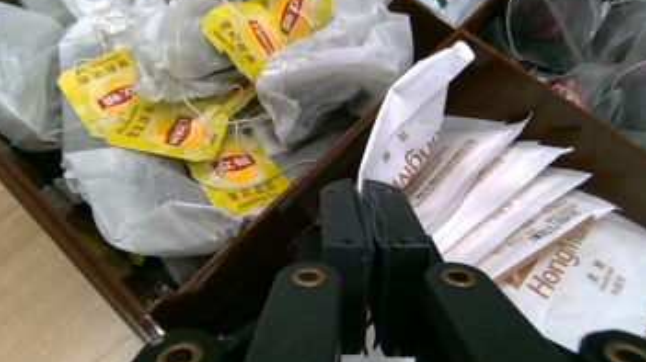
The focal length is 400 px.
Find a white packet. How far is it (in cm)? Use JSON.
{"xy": [588, 289], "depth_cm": 11.2}
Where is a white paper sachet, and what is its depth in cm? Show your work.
Location: (576, 208)
Edges: (532, 217), (551, 247)
Size in the image = √((551 - 532)² + (247 - 217)²) = 36 px
Actual size ≈ 1.1 cm
Depth = focal length · actual size / size in the image = 400 · 1.1 / 36 = 12.2 cm
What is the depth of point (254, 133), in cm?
13.5
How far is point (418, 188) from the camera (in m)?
0.130
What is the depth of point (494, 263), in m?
0.110
